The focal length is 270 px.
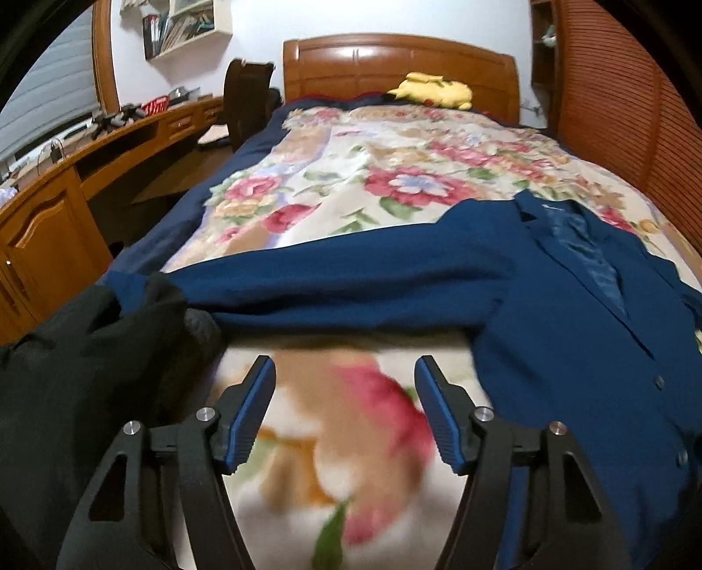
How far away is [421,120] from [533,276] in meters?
0.933

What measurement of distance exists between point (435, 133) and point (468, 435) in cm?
88.6

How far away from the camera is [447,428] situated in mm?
73

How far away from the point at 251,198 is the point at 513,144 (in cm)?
83.5

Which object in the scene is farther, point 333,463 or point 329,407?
point 329,407

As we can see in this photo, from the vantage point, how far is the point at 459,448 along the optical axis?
0.064 meters

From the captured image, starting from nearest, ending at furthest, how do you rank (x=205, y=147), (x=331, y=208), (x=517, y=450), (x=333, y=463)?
(x=517, y=450)
(x=333, y=463)
(x=331, y=208)
(x=205, y=147)

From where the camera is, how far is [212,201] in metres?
0.401

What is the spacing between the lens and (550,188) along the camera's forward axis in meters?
0.410

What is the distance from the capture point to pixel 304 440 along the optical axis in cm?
14.0

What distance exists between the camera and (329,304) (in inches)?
7.30

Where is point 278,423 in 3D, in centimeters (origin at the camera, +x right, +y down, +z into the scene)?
(-4.0, 7.7, 14.8)

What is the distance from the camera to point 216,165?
74.5 centimetres

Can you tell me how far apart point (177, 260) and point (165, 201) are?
607mm

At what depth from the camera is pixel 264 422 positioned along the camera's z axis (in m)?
0.148

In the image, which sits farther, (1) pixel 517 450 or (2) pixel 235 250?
(2) pixel 235 250

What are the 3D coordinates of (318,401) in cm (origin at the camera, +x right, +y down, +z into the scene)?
(-1.6, 6.5, 15.8)

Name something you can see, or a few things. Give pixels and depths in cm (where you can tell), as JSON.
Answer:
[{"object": "desk", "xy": [66, 188]}, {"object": "wooden headboard", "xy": [395, 61]}, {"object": "black garment", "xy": [66, 373]}, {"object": "yellow plush toy", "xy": [432, 89], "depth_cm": 94.3}]
